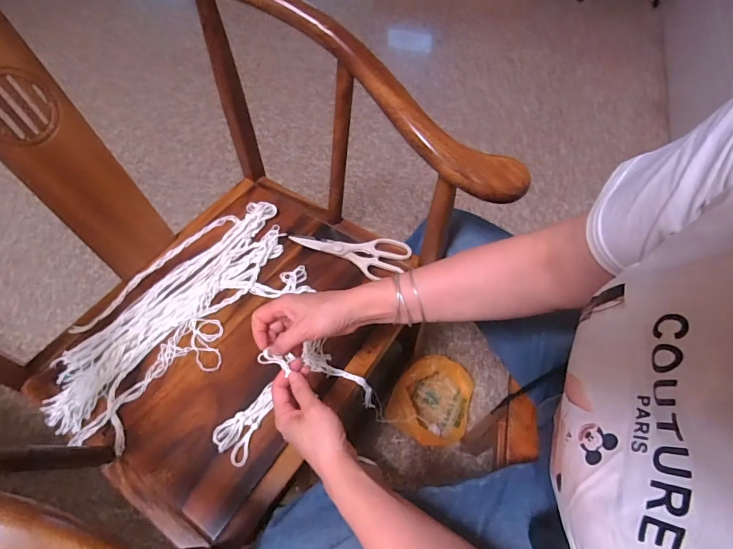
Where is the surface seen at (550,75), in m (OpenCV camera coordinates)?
(0.746, -0.813, 1.713)

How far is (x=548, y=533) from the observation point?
0.417 meters

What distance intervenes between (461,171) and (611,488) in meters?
0.350

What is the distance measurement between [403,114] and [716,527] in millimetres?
452

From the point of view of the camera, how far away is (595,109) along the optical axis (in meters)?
1.623

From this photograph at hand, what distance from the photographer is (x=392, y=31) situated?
2.155 meters

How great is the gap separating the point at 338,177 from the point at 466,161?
0.259 metres

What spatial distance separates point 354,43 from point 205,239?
409 mm

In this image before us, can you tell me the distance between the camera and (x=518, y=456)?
568 millimetres

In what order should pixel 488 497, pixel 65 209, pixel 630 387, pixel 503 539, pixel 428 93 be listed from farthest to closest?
pixel 428 93, pixel 65 209, pixel 488 497, pixel 503 539, pixel 630 387

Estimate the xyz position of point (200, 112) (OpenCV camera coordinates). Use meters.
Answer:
(-0.672, -0.654, 1.654)

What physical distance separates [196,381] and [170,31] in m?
1.944

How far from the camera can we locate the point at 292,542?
1.240ft

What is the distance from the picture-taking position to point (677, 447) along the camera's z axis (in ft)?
0.712

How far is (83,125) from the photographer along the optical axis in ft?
1.818

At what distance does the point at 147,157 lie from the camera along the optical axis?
1.446 m

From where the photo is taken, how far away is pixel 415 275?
0.457m

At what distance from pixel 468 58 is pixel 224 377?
167.7 cm

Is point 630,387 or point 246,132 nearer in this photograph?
point 630,387

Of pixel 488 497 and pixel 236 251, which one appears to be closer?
pixel 488 497

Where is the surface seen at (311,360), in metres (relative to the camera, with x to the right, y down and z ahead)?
(-0.080, 0.123, 0.593)

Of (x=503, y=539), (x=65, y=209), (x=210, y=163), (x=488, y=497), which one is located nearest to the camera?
(x=503, y=539)

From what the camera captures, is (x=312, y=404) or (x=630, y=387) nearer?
(x=630, y=387)
